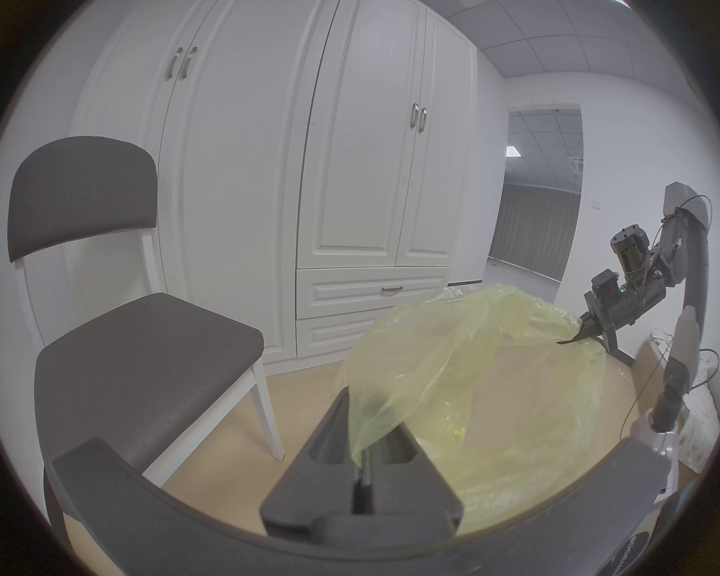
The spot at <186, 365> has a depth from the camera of 0.183 m.
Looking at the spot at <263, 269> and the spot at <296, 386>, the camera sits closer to the spot at <263, 269>.
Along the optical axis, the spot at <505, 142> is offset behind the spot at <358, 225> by 1.050 m.
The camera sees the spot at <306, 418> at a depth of 0.562 m.
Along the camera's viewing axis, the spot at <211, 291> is 0.488 m out.
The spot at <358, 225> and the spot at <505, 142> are 2.655 m apart.
